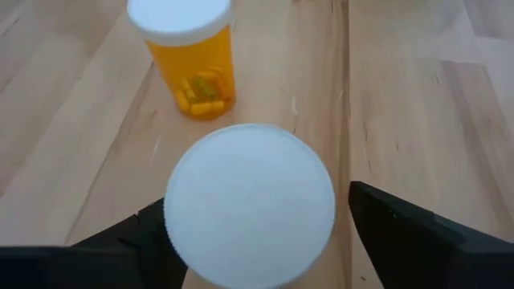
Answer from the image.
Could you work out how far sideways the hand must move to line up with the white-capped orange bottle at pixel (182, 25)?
left by 3.9 centimetres
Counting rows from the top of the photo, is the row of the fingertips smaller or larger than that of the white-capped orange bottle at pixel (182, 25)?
larger
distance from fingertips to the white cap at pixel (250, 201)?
4.8 centimetres
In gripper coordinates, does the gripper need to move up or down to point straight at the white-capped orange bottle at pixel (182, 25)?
up
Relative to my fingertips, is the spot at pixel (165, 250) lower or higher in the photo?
lower
